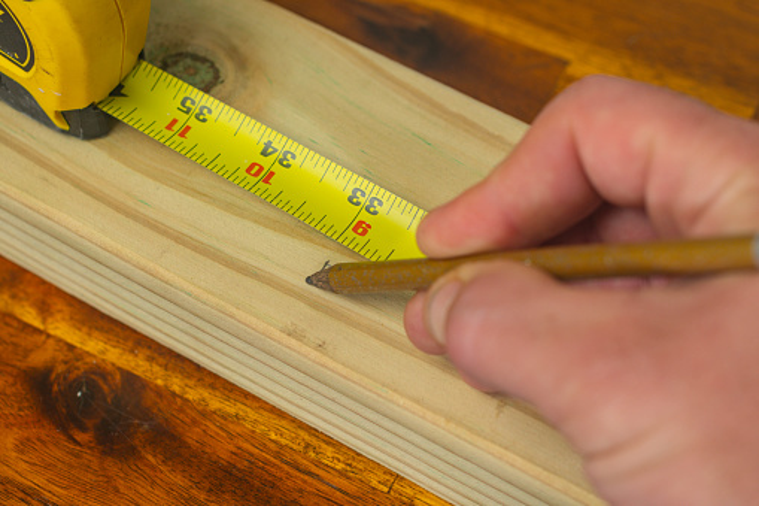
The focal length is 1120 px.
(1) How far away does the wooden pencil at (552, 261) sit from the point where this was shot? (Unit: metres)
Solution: approx. 0.246 m
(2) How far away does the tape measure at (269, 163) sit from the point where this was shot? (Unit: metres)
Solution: approx. 0.320 m
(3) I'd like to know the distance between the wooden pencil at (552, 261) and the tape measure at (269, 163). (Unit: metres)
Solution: approx. 0.105 m
